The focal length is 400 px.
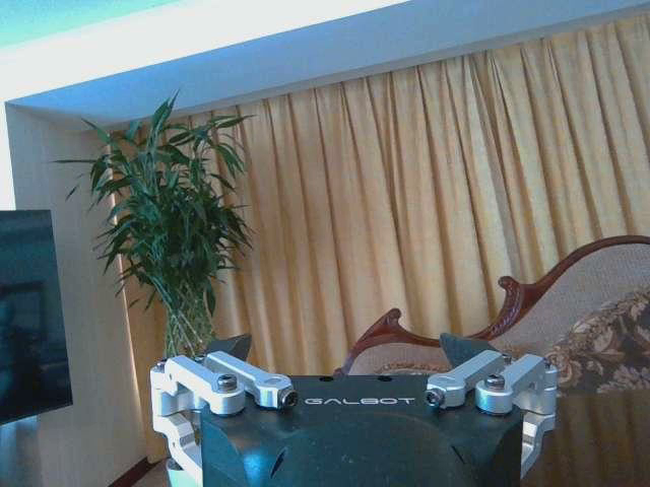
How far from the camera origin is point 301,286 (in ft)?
8.58

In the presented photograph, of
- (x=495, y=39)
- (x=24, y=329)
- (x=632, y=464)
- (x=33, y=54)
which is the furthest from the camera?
(x=495, y=39)

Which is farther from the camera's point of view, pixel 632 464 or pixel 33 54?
pixel 33 54

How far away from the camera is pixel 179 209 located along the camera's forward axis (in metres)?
1.95

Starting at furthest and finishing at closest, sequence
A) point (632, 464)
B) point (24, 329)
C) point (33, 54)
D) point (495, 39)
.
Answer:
1. point (495, 39)
2. point (33, 54)
3. point (24, 329)
4. point (632, 464)

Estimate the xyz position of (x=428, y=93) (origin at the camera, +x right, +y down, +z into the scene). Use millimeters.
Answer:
(651, -996, 2553)

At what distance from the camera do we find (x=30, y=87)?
206.8cm

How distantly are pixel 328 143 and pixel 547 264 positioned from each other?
1.56 meters

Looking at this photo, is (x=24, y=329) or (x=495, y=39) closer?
(x=24, y=329)

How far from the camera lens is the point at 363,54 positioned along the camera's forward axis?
2215mm

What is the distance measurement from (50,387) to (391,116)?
2395mm

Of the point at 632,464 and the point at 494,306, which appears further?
the point at 494,306

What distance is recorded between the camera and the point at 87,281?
2470 mm

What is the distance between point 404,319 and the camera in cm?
247.2

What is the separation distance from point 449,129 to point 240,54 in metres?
1.33

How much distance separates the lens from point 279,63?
7.128 feet

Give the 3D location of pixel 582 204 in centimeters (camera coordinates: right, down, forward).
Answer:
(155.3, -27.1, 240.7)

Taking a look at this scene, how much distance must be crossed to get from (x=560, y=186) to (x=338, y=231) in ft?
4.57

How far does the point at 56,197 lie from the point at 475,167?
2519 mm

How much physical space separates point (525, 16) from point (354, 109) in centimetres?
105.7

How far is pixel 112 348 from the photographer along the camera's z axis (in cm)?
258.7

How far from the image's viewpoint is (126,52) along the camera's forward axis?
6.510 feet

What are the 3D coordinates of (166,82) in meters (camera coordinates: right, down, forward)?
(-0.878, -0.912, 2.176)
